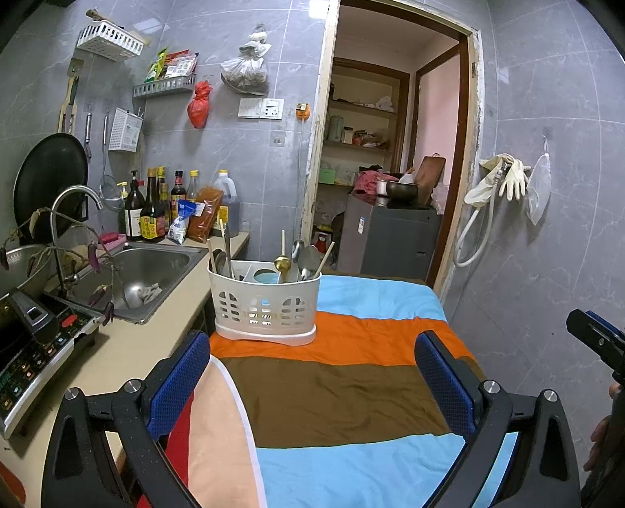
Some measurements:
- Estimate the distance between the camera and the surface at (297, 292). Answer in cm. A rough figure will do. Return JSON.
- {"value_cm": 38}
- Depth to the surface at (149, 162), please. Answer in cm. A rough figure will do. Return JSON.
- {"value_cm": 86}
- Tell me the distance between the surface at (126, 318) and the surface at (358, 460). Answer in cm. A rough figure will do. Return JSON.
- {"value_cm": 47}
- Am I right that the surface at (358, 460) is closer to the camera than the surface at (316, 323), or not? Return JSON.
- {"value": true}
